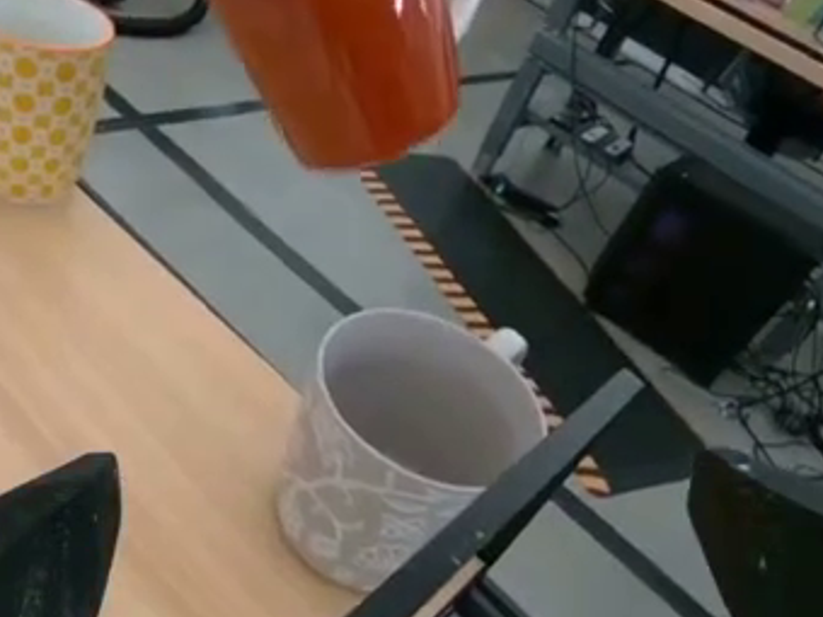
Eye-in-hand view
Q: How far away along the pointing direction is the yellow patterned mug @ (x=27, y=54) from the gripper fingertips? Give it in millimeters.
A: For the fingertips to be even with the yellow patterned mug @ (x=27, y=54), the arm must advance 329 millimeters.
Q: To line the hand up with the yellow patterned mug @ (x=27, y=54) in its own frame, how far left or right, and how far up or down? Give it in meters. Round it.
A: The sideways and vertical offset from the gripper's axis to the yellow patterned mug @ (x=27, y=54) is 0.16 meters to the left and 0.06 meters up.
